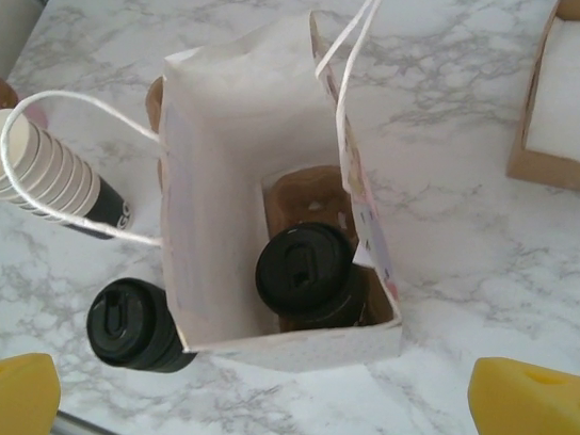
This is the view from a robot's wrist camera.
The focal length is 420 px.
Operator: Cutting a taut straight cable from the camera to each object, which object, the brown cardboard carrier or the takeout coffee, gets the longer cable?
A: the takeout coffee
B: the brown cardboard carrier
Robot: B: the brown cardboard carrier
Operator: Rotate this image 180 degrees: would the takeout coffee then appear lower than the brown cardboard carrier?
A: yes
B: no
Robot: B: no
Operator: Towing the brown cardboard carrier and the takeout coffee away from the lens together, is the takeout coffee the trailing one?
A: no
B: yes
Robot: B: yes
